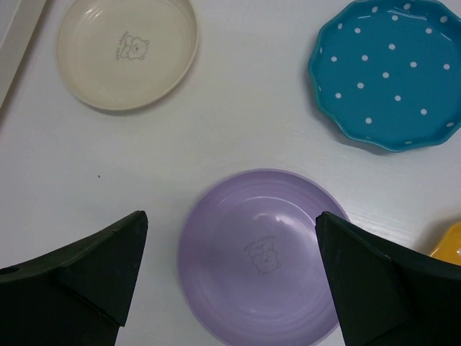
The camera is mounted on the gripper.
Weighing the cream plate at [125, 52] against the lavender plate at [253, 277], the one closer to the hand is the lavender plate.
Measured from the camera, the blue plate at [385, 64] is 0.342 m away.
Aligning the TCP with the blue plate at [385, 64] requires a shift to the right.
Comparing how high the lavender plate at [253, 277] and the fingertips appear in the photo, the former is lower.
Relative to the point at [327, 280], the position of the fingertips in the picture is higher.
